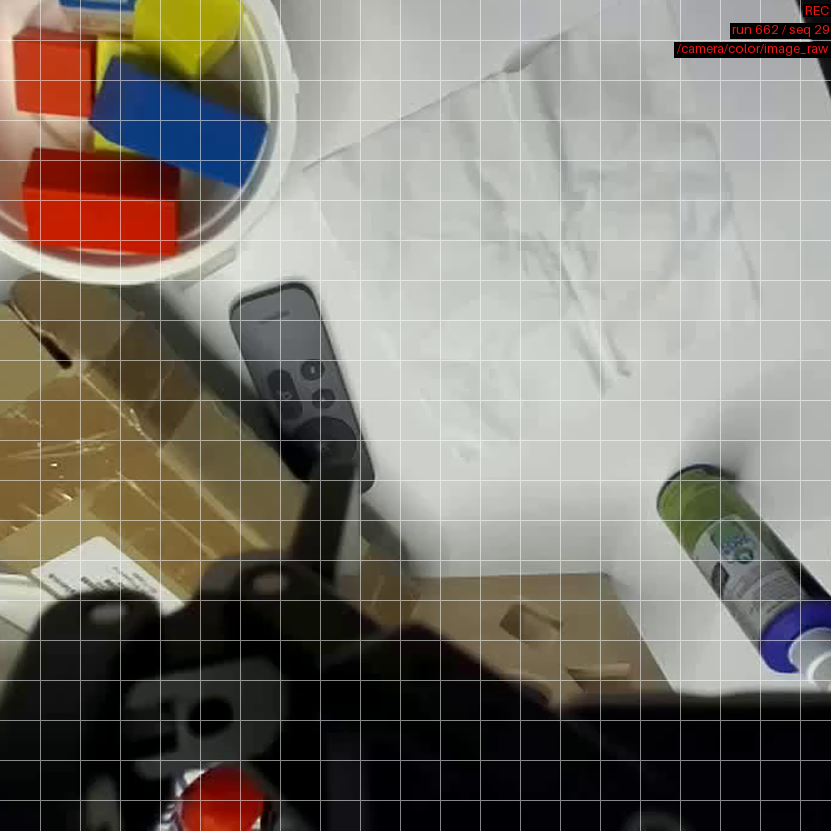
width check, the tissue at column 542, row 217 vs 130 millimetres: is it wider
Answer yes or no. Yes.
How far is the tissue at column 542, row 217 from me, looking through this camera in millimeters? Approx. 487 millimetres.
